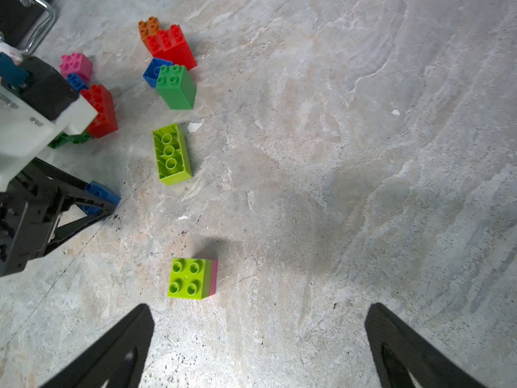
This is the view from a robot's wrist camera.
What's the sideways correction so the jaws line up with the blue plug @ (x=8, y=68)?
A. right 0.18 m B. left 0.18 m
B
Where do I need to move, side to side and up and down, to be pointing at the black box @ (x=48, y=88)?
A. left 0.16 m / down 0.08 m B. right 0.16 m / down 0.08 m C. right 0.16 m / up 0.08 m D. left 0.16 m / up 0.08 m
D
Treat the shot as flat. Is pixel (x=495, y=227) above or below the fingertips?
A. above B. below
A
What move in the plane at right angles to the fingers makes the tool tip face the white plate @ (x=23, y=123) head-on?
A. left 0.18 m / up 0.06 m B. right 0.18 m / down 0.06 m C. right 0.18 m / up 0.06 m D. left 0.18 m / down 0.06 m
A
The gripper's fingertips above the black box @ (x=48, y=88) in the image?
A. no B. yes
A
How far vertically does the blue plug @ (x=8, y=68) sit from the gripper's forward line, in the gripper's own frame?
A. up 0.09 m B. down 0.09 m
A
